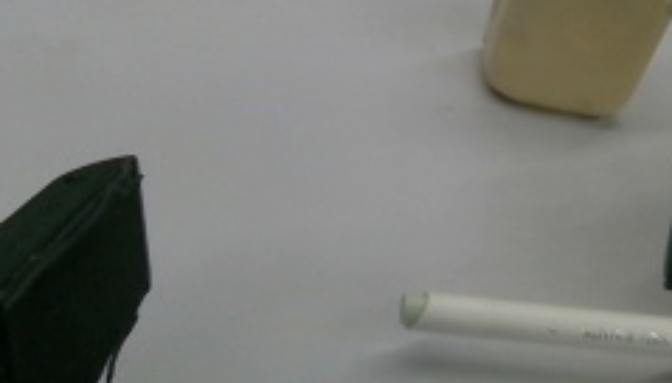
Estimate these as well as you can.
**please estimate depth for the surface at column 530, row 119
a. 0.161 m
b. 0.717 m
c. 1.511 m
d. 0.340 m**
d

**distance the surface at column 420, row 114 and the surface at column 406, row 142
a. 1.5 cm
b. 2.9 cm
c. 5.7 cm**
b

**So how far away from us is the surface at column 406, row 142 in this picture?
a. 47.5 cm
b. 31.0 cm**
b

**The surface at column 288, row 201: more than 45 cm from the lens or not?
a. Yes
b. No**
b

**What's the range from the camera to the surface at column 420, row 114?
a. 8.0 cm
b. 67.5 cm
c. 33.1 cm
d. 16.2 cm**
c

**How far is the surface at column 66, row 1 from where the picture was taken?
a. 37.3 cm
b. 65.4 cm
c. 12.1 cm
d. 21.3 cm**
a

